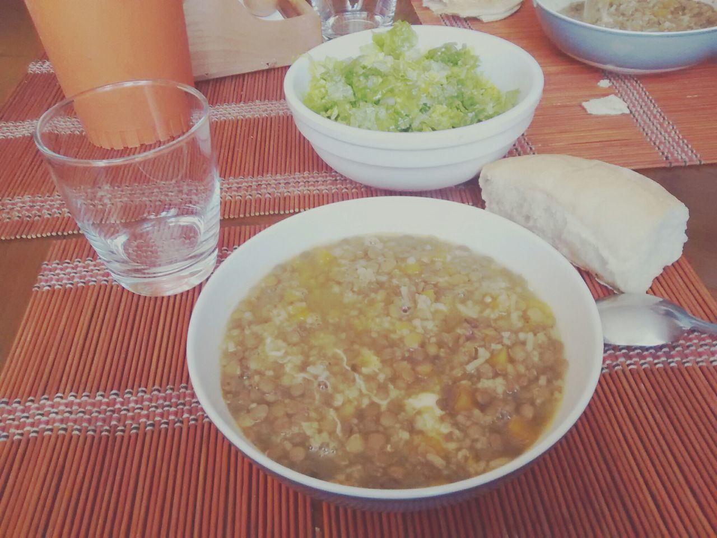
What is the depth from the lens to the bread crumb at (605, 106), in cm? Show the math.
Edges: (584, 108), (626, 103)
Real size across the view ≈ 3.1 cm
Apparent size = √((626 − 584)² + (108 − 103)²) = 42 px
Focal length ≈ 600 px
Distance = focal length × real size ÷ apparent size = 600 × 3.1 ÷ 42 = 44.3 cm
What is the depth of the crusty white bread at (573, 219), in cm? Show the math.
Edges: (505, 158), (674, 263)
Real size across the view ≈ 10.0 cm
Apparent size = √((674 − 505)² + (263 − 158)²) = 199 px
Distance = focal length × real size ÷ apparent size = 600 × 10.0 ÷ 199 = 30.2 cm
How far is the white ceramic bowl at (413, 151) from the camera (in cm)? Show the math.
Edges: (283, 89), (544, 89)
Real size across the view ≈ 14.8 cm
Apparent size = 544 − 283 = 261 px
Distance = focal length × real size ÷ apparent size = 600 × 14.8 ÷ 261 = 34.0 cm
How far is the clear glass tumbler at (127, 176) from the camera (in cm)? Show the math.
Edges: (139, 81), (139, 295)
Real size across the view ≈ 11.4 cm
Apparent size = 295 − 81 = 214 px
Distance = focal length × real size ÷ apparent size = 600 × 11.4 ÷ 214 = 32.0 cm
